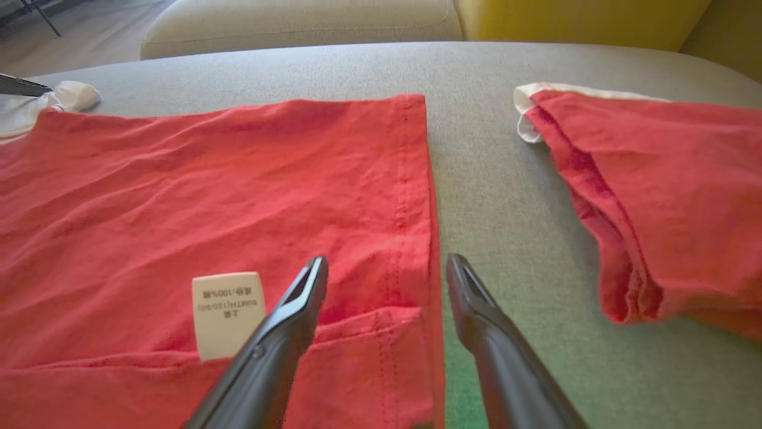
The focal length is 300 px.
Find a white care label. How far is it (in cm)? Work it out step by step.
Pixel: (228, 298)
Edges: (194, 319), (264, 310)
Apparent size = √((264 - 194)² + (319 - 310)²) = 71 px
Physical size ≈ 2.7 cm
Distance = focal length · physical size / apparent size = 300 · 2.7 / 71 = 11.4 cm
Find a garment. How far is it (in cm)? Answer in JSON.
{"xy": [657, 159], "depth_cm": 12.6}
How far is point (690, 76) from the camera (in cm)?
26.6
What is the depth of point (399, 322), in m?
0.115
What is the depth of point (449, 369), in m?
0.119
